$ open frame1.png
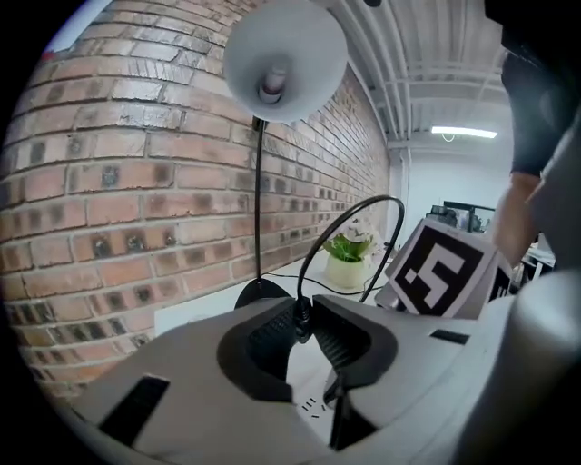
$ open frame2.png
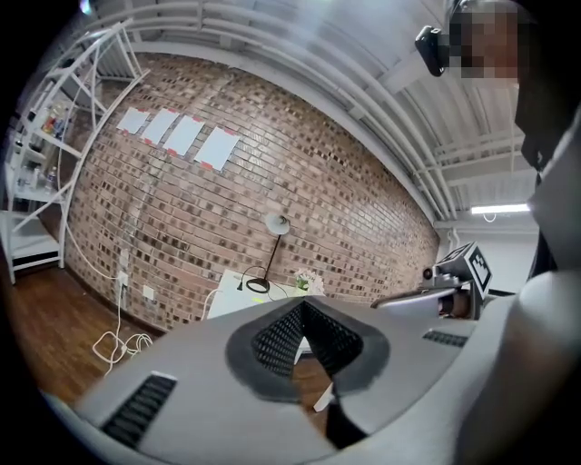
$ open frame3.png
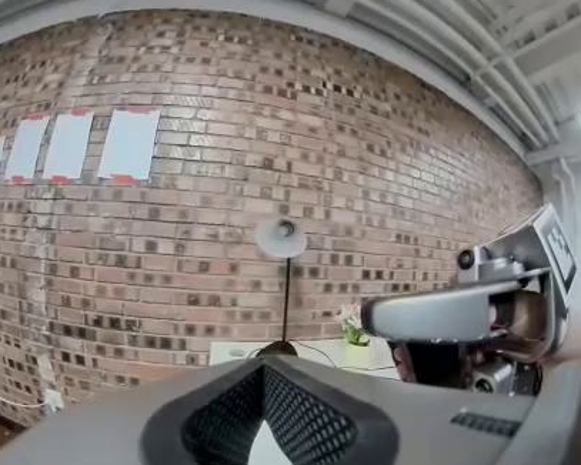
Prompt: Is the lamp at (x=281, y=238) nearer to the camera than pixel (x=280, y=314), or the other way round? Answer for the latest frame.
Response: The lamp at (x=281, y=238)

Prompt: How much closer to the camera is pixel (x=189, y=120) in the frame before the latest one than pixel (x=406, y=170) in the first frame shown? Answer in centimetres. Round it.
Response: 190 cm

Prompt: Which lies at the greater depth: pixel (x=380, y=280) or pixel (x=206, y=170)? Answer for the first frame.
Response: Pixel (x=380, y=280)

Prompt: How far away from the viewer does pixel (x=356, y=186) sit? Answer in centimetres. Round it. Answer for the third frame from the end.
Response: 100 cm

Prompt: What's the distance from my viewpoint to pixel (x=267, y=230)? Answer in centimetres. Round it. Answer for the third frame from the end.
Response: 42 cm

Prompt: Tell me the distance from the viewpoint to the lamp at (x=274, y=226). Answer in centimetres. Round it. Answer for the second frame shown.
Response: 77 cm

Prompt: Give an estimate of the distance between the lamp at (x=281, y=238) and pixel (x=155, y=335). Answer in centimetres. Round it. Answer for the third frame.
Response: 58 cm

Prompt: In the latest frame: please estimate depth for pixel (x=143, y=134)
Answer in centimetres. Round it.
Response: 68 cm

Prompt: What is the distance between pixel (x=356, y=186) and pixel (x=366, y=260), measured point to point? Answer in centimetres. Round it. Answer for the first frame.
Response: 81 cm

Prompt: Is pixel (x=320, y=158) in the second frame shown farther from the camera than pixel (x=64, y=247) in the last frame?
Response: Yes

